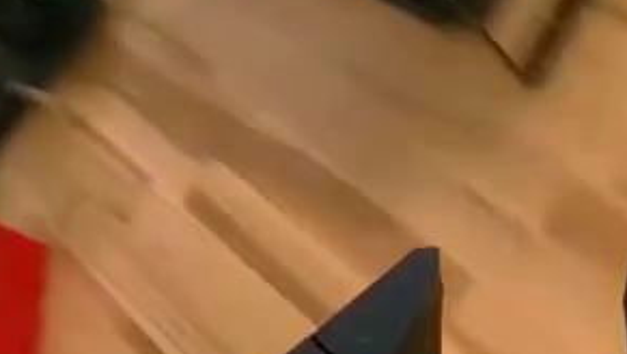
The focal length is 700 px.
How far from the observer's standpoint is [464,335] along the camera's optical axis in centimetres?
41.2

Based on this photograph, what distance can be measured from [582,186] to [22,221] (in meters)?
0.478

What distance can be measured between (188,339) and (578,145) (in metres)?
0.304

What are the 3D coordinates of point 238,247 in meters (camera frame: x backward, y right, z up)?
(-0.522, -0.050, -0.049)

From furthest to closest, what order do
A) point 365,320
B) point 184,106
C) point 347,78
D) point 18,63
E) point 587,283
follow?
1. point 18,63
2. point 184,106
3. point 347,78
4. point 587,283
5. point 365,320

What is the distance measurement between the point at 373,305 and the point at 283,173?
1.425 feet

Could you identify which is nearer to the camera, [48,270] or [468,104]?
[468,104]

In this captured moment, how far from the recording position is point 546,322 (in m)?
0.386

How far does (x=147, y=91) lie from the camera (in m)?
0.615

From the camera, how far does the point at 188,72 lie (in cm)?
59.4

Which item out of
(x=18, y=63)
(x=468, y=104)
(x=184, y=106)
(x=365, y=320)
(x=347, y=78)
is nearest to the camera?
(x=365, y=320)

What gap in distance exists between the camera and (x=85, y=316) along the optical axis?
58.8 centimetres

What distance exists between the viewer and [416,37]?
1.575 ft

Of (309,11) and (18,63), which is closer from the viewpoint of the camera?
(309,11)

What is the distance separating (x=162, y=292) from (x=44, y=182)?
0.573 feet

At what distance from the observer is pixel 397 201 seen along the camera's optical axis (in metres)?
0.459

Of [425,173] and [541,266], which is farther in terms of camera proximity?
[425,173]

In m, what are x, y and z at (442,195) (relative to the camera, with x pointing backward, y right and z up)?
(-0.441, 0.083, -0.012)

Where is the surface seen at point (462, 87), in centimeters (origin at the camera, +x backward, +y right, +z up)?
(-45.2, 9.8, 5.9)

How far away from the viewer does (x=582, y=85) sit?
405mm

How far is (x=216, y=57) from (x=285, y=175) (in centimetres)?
12.8

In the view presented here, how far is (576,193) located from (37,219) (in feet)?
1.496

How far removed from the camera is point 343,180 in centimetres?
48.5
